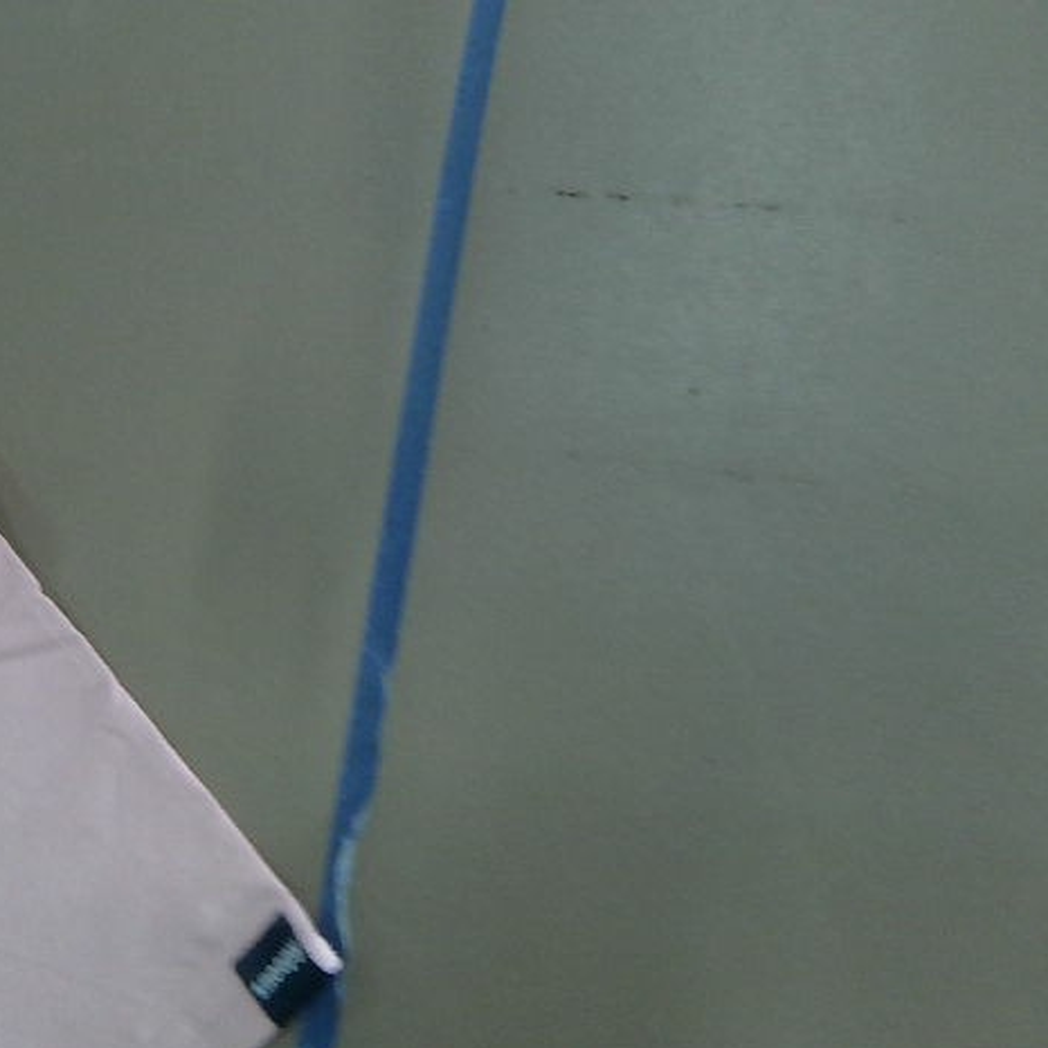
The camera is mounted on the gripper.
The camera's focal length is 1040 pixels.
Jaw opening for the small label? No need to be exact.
0.02 m
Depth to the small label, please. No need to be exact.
0.27 m
